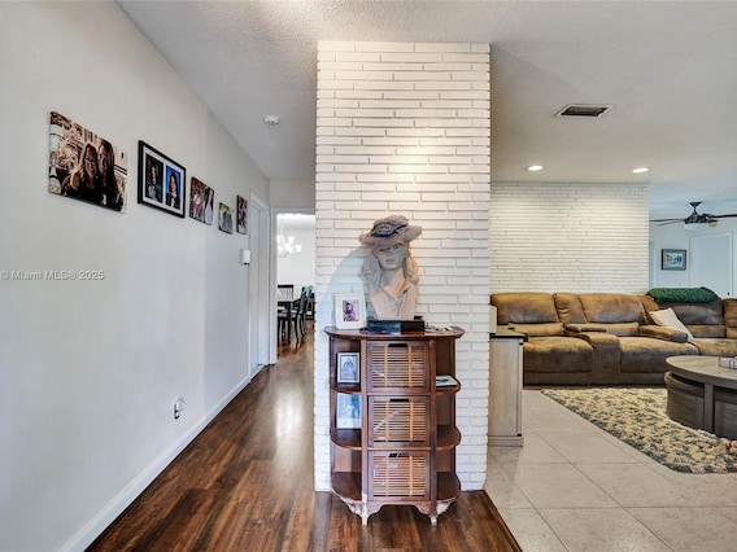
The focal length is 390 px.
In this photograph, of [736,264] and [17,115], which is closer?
[17,115]

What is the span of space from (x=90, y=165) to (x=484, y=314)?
212cm

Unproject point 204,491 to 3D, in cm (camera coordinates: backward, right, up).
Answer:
(-217, -92, -121)

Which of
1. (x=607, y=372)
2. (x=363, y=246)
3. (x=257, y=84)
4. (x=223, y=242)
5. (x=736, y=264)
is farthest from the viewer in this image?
(x=736, y=264)

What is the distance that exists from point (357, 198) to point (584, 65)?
1686 mm

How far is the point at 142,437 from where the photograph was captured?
2168 millimetres

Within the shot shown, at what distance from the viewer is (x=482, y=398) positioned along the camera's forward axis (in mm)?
2284

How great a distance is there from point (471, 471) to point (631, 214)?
5021mm

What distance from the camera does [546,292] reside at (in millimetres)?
5654

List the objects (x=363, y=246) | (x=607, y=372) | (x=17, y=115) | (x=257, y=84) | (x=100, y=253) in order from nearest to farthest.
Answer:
(x=17, y=115) → (x=100, y=253) → (x=363, y=246) → (x=257, y=84) → (x=607, y=372)

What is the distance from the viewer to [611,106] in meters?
3.16

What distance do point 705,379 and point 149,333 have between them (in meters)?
3.89

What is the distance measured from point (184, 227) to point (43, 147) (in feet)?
4.13

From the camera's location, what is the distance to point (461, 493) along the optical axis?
2244mm

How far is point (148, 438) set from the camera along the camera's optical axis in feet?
7.34

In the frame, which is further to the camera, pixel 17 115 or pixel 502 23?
pixel 502 23

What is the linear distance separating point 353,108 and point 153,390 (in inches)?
79.4

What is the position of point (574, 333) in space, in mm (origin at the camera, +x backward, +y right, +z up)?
(-4872, 2478, -699)

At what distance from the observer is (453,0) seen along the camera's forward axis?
1.90 metres

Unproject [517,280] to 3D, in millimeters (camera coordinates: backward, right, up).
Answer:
(-5621, 2075, -64)

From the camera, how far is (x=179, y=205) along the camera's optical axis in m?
2.58

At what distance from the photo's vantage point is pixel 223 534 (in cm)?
182

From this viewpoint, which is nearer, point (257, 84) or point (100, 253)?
point (100, 253)
